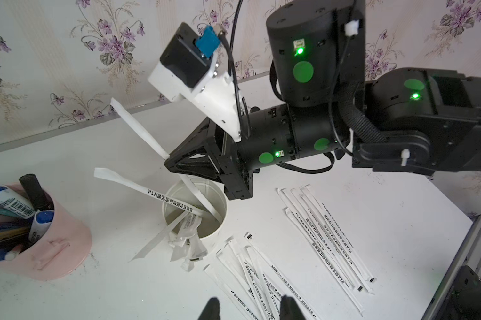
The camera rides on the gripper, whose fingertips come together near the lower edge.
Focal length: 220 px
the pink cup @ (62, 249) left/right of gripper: Left.
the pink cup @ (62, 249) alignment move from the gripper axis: Left by 25.6 centimetres, down by 11.0 centimetres.
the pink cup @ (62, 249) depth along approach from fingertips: 15.6 centimetres.
